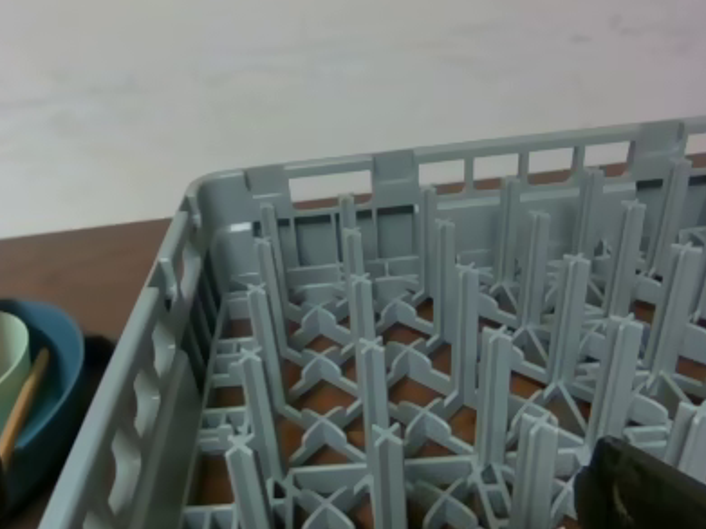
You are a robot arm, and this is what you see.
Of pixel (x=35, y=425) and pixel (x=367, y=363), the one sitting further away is pixel (x=35, y=425).
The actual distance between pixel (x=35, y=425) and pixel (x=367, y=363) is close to 8.0 in.
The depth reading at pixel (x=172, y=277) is 12.7 in.
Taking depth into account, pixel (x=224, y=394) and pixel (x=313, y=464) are 3.2 in apart.
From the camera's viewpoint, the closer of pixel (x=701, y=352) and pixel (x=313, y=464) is pixel (x=313, y=464).
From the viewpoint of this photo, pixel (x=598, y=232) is 16.9 in away.
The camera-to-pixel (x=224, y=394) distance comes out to 13.9 in.
